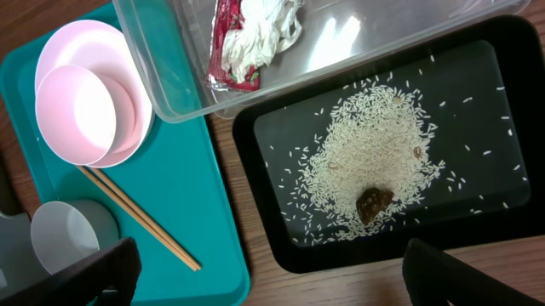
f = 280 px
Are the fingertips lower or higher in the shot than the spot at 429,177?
lower
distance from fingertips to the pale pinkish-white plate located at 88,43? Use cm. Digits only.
39.9
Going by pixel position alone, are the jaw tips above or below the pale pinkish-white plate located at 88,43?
below
